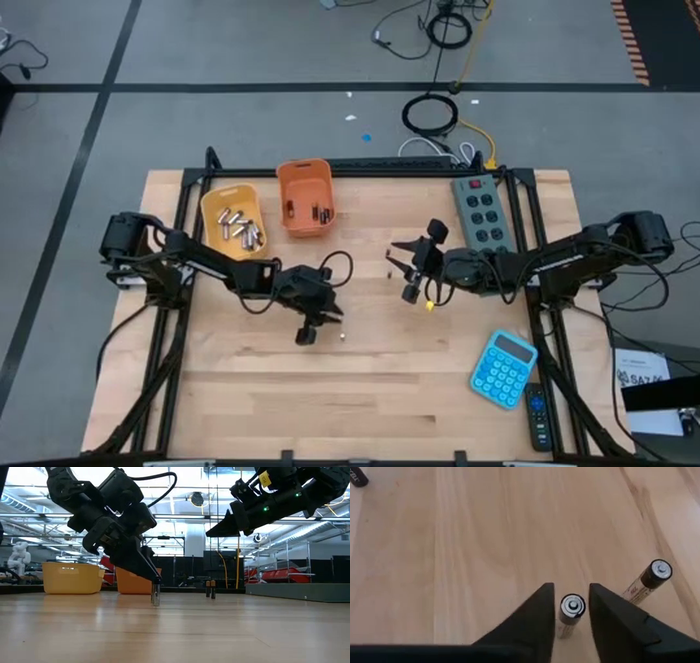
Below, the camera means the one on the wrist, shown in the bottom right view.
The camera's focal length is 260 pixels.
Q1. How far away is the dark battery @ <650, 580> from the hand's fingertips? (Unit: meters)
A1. 0.03 metres

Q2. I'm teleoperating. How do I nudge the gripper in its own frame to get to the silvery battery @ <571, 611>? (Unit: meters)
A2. 0.00 metres left / 0.00 metres down / 0.01 metres back

